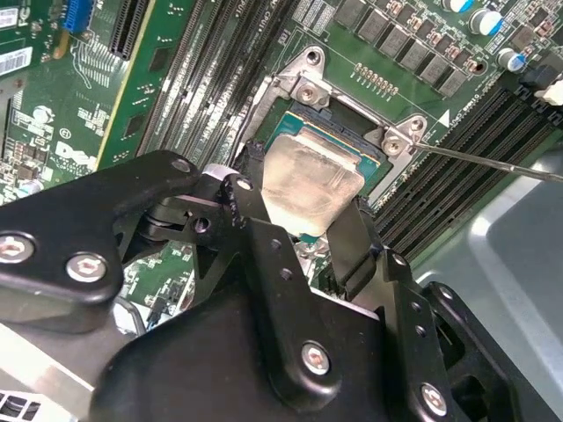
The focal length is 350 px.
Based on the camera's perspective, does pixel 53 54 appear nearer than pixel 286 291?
No

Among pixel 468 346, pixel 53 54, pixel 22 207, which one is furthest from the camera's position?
pixel 53 54

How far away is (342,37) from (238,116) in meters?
0.054

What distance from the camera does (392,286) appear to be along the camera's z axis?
99 mm

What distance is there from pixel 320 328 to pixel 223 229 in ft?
0.157

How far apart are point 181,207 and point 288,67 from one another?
0.258ft

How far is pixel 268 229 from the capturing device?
0.092m

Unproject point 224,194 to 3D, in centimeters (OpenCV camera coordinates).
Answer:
(-1.7, -0.5, 11.0)

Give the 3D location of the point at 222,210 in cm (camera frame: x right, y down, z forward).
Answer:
(-1.8, 0.0, 10.8)

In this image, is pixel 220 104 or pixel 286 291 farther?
pixel 220 104

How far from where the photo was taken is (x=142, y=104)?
13.9cm

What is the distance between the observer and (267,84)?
0.485 feet

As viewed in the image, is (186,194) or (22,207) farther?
(186,194)

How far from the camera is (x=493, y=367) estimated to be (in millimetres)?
89

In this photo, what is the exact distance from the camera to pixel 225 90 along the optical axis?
0.490 ft

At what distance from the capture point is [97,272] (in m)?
0.061

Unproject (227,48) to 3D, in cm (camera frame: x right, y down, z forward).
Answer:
(-2.1, -6.5, 14.0)

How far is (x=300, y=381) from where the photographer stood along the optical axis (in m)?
0.057

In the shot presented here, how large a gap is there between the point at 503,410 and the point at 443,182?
11.4 centimetres

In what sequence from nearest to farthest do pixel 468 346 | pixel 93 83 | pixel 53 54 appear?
1. pixel 468 346
2. pixel 53 54
3. pixel 93 83

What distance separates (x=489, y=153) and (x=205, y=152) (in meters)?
0.134

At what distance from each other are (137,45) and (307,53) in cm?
6.4

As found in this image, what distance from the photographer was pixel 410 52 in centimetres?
13.6
